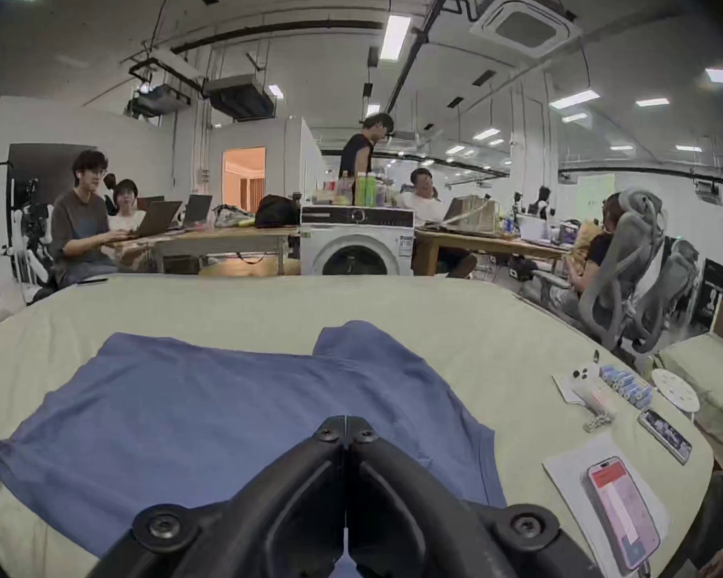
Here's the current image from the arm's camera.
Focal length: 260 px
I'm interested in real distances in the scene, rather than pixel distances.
> Straight-line distance, the point at (535, 136) to the point at (526, 308)?
Roughly 21.5 ft.
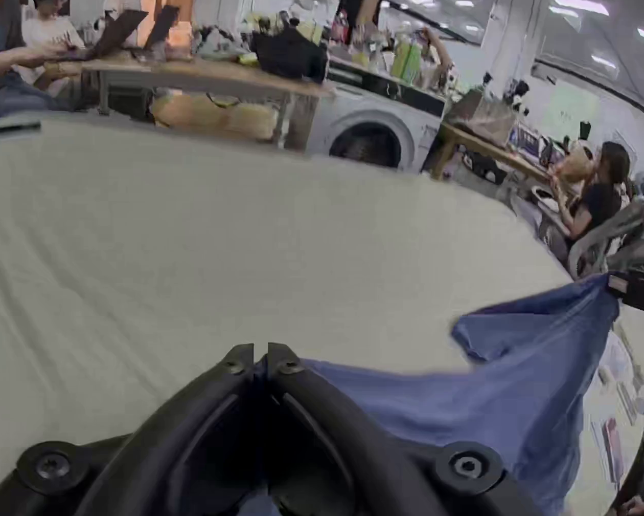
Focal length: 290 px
> Straight-line distance, the point at (122, 207) to the point at (274, 241)?
Roughly 0.9 ft.
